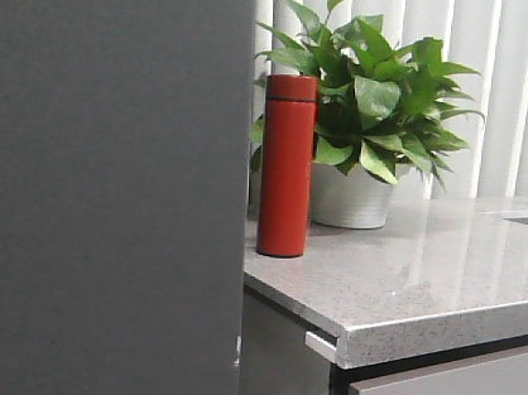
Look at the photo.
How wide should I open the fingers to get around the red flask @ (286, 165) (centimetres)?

Looks like 6.9 centimetres.

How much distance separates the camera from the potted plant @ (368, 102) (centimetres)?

96.9 centimetres.

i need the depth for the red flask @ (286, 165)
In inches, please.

The red flask @ (286, 165) sits about 33.8 inches away.

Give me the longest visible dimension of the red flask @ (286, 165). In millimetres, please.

252 millimetres or so.

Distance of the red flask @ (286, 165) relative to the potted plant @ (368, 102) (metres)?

About 0.208 metres, straight-line.

